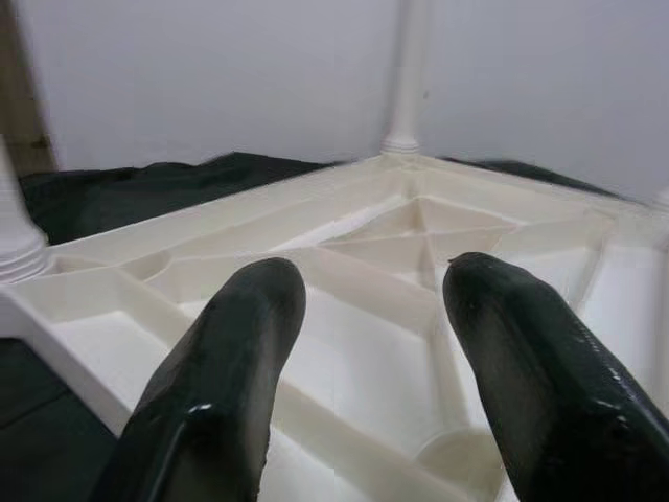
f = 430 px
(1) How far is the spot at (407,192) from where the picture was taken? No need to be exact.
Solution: about 48 centimetres
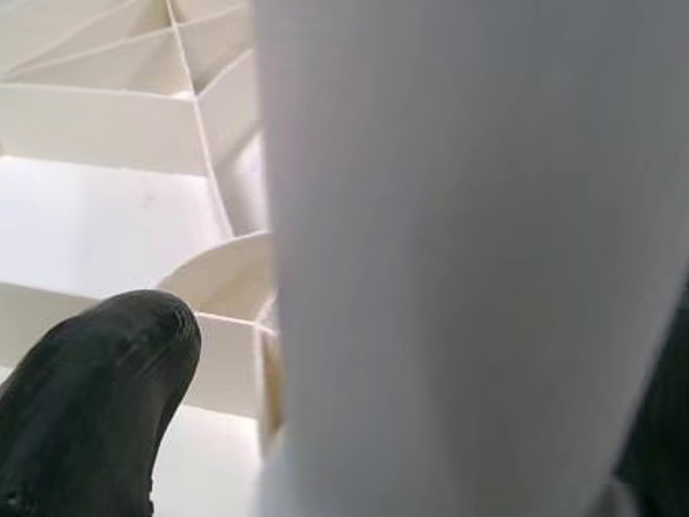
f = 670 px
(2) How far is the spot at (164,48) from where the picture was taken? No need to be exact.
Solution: about 32 centimetres
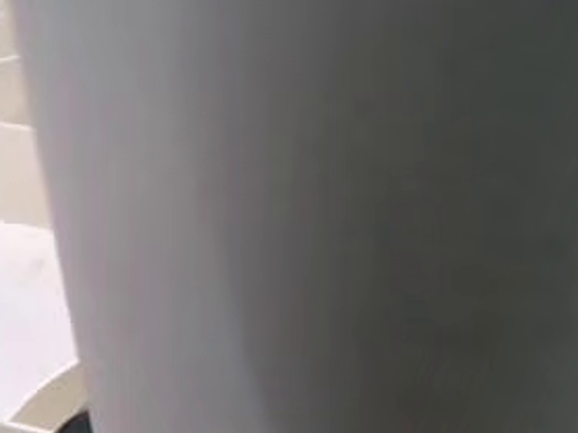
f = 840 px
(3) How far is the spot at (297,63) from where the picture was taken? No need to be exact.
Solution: about 4 centimetres
